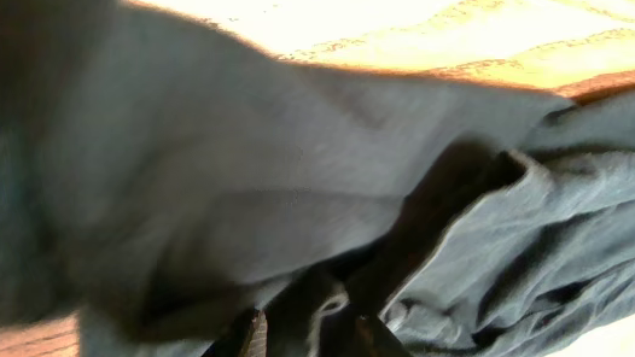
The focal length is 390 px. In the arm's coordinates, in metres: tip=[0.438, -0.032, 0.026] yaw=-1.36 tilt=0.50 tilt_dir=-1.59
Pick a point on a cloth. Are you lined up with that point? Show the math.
Cloth: pixel (164, 169)
Going straight down, the gripper lands at: (261, 251)
Gap right in the picture ≈ -0.022 m
Gap up in the picture ≈ 0.033 m
Picture right, in the arm's axes = (cos(yaw), sin(yaw)) = (cos(-1.36), sin(-1.36)) = (0.209, -0.978)
Picture up, in the arm's axes = (-sin(yaw), cos(yaw)) = (0.978, 0.209)
Move = gap right × picture right + gap up × picture up = -0.022 × (0.209, -0.978) + 0.033 × (0.978, 0.209) = (0.028, 0.028) m
Goal = tip + move = (0.438, -0.032) + (0.028, 0.028) = (0.466, -0.004) m
Length of the move = √(0.028² + 0.028²) = 0.040 m
Lined up (within 0.02 m)? 0.040 ≥ 0.02, so no
